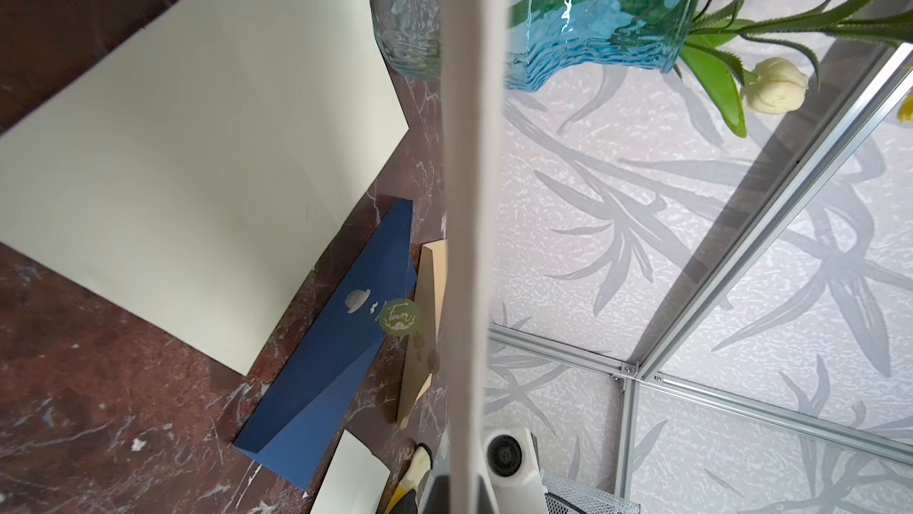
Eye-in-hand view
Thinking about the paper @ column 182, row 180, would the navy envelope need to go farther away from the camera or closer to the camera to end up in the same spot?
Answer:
Closer.
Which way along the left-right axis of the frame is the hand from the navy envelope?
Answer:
Right.
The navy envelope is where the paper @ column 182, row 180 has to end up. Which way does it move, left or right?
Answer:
Right.
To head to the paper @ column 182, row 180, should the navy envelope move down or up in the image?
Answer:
Up.
